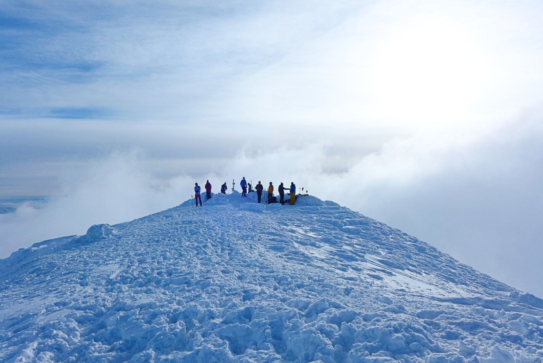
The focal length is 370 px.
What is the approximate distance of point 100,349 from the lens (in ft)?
37.0

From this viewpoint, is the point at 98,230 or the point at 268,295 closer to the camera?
the point at 268,295

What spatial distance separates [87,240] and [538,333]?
73.1ft

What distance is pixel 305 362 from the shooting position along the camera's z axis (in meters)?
10.3

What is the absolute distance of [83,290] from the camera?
14.9m

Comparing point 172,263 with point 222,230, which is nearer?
point 172,263

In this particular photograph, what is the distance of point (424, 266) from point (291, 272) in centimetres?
856

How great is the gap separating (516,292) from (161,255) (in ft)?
56.6

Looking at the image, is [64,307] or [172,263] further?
[172,263]

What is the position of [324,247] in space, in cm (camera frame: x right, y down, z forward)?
(303, 378, 2138)

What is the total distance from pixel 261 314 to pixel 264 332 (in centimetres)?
90

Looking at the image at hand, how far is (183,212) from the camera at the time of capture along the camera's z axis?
99.0 feet

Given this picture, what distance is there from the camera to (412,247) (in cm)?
2362

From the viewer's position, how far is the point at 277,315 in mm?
12180

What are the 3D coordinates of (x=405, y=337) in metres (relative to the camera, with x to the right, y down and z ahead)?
(3.88, 4.50, 10.85)

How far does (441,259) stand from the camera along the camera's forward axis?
877 inches

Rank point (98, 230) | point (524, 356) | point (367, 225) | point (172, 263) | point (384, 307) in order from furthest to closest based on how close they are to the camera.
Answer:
point (367, 225)
point (98, 230)
point (172, 263)
point (384, 307)
point (524, 356)

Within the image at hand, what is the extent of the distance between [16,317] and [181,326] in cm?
621

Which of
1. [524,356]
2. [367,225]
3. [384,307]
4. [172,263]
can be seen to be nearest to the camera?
[524,356]

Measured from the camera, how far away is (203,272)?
53.7ft

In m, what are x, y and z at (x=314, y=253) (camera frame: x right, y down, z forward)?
(2.29, 3.85, 20.12)

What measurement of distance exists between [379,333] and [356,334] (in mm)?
672

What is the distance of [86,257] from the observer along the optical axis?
19250 millimetres
